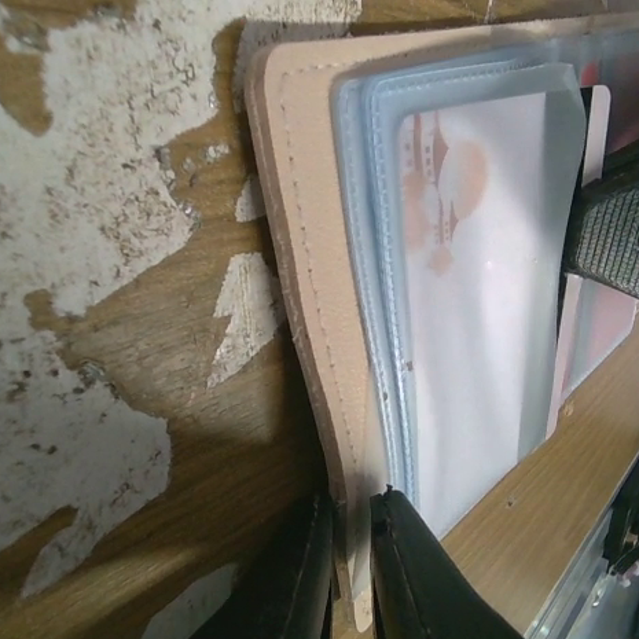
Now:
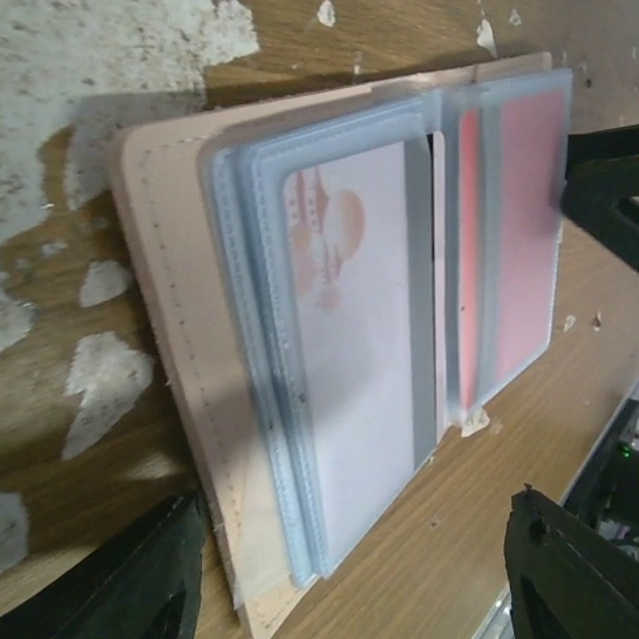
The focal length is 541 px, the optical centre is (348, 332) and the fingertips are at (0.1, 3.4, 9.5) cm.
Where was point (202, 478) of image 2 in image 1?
[324, 445]
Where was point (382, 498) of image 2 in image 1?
[479, 486]
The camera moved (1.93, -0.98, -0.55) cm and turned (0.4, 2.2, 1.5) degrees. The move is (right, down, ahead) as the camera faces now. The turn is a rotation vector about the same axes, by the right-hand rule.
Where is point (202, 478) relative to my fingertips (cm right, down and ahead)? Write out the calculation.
Match in image 1: (324, 445)
Lens distortion: small
Without the rotation = (324, 445) rotated by (-0.4, -2.2, -1.5) degrees = (306, 450)
Disparity in x = 306 - 202 = 104 px
Pixels from centre = 306 - 348 = -42 px
Depth = (focal length * move right - pixels from centre * move ahead) / disparity = (541 * 1.93 - (-42) * (-0.55)) / 104 = (1044.13 - 23.1) / 104 = 1021.03 / 104 = 9.8 cm
Right of the camera = (x - centre x) * depth / focal length = (202 - 348) * 9.8 / 541 = -2.6 cm
Down from the camera = (y - centre y) * depth / focal length = (478 - 332) * 9.8 / 541 = 2.6 cm
From the fingertips = (right, down, depth) - fingertips = (-2.6, 2.6, 9.8) - (0.1, 3.4, 9.5) = (-2.7, -0.8, 0.3) cm
Between the fingers? maybe
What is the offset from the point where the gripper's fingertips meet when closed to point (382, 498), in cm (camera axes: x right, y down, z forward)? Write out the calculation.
Match in image 1: (479, 486)
Lens distortion: small
Without the rotation = (479, 486) rotated by (-0.4, -2.2, -1.5) degrees = (461, 486)
Disparity in x = 461 - 382 = 79 px
Pixels from centre = 461 - 348 = 113 px
Depth = (focal length * move right - pixels from centre * move ahead) / disparity = (541 * 1.93 - 113 * (-0.55)) / 79 = (1044.13 - (-62.15)) / 79 = 1106.28 / 79 = 14.0 cm
Right of the camera = (x - centre x) * depth / focal length = (382 - 348) * 14.0 / 541 = 0.9 cm
Down from the camera = (y - centre y) * depth / focal length = (498 - 332) * 14.0 / 541 = 4.3 cm
From the fingertips = (right, down, depth) - fingertips = (0.9, 4.3, 14.0) - (0.1, 3.4, 9.5) = (0.8, 0.9, 4.5) cm
Between the fingers? no
